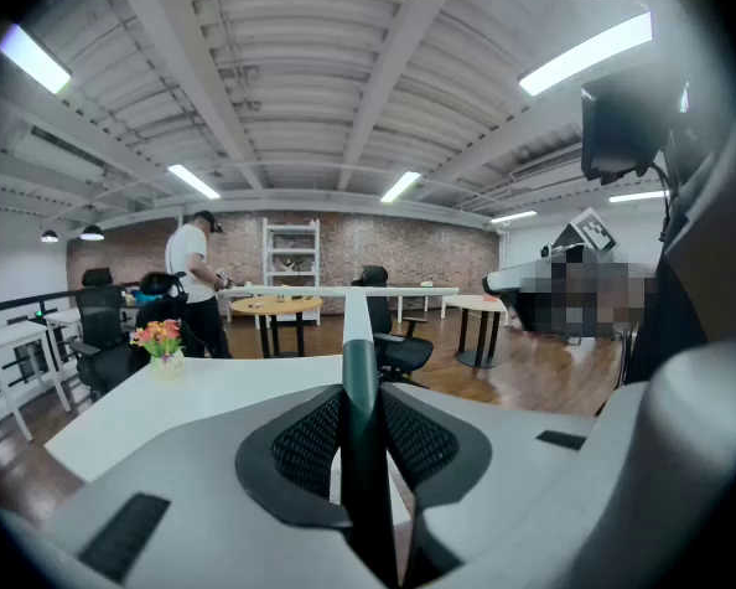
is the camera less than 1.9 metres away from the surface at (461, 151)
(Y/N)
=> N.
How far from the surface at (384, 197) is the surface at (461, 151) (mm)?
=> 1677 millimetres.
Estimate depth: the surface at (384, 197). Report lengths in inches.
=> 140.0 inches.
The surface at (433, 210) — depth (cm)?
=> 464.5 centimetres.
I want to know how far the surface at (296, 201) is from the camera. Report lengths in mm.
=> 3761 millimetres.
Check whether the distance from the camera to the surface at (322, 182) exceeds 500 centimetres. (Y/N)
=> N.
